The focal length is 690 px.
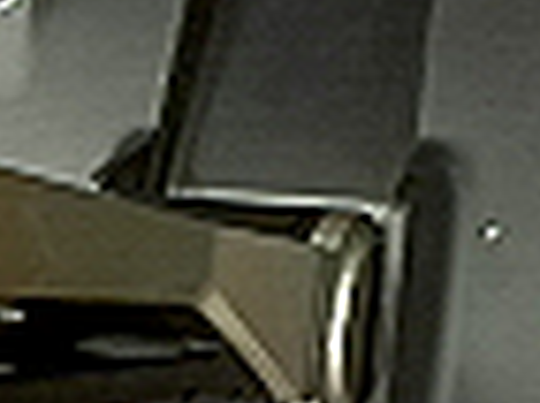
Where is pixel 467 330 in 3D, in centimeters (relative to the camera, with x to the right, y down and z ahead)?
(11.0, 7.2, 37.0)

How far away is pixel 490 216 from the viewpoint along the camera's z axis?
1.263 feet

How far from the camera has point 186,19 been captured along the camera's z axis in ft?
1.727

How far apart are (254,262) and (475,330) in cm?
16.0

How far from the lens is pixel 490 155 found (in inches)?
15.57

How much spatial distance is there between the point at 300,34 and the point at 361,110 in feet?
0.289

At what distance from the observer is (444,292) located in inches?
14.83

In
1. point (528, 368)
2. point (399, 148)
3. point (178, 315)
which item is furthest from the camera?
point (399, 148)

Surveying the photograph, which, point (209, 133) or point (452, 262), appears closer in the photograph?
point (452, 262)

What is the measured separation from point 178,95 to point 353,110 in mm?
133

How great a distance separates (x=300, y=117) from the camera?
48.7 centimetres

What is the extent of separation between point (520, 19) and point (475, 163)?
97 millimetres

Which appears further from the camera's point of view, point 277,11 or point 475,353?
point 277,11

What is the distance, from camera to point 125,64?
1.742 feet

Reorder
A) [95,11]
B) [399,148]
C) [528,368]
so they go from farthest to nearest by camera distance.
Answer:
[95,11] → [399,148] → [528,368]

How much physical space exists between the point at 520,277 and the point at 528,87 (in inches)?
4.57

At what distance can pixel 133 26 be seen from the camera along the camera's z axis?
0.538 m

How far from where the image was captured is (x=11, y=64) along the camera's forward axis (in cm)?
57.7

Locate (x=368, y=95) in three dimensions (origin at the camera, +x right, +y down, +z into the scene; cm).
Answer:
(6.8, -7.3, 46.9)

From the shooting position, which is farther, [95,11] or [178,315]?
[95,11]

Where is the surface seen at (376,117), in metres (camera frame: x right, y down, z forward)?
(0.072, -0.056, 0.460)

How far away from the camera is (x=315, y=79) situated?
0.494 m

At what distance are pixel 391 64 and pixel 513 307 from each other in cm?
19.3
